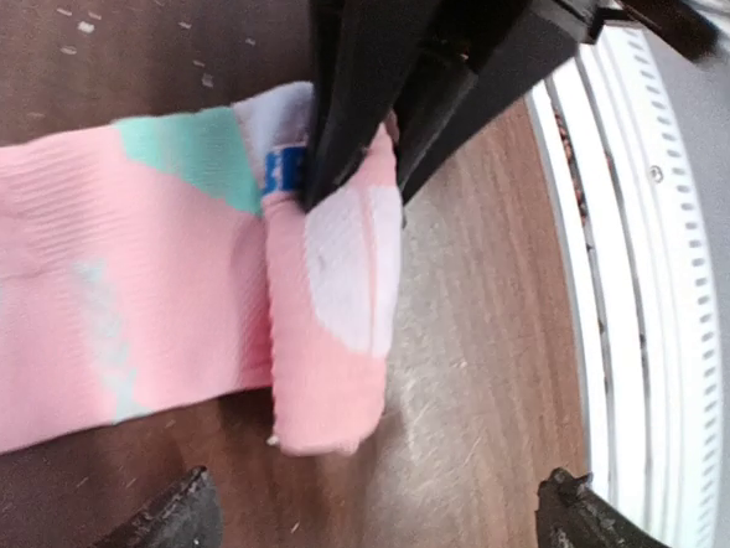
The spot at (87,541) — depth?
4.0 inches
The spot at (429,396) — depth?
5.5 inches
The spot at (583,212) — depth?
6.8 inches
